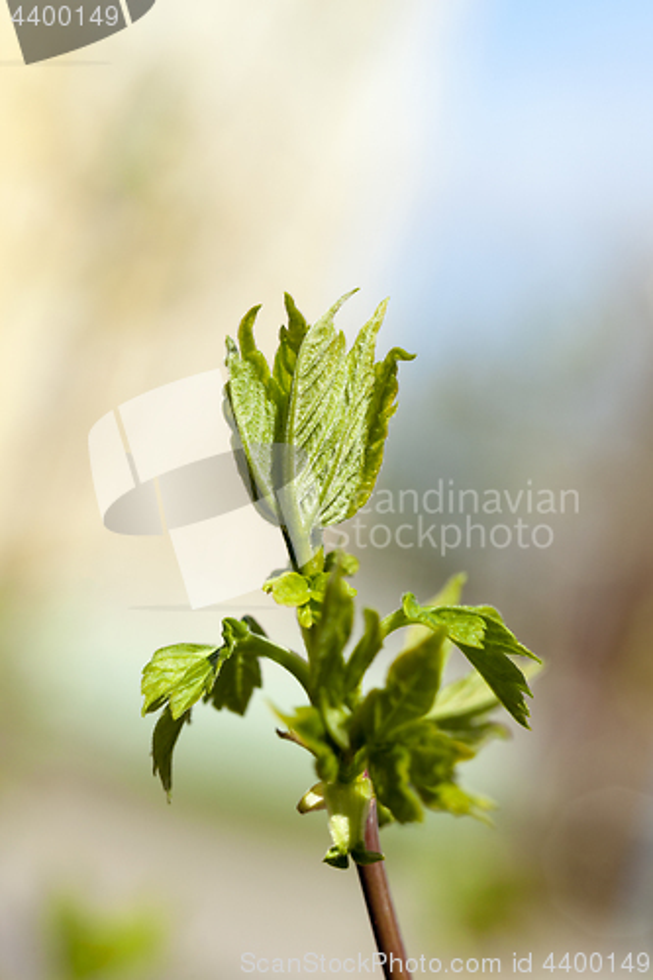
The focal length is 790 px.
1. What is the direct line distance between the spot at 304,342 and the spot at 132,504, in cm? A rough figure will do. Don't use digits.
four centimetres
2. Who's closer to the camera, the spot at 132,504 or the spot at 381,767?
the spot at 381,767
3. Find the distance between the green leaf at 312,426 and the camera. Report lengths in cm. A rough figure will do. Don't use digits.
eleven centimetres
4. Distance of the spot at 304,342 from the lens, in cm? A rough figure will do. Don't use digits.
eleven centimetres
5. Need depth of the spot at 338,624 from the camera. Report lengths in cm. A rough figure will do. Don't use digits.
nine centimetres
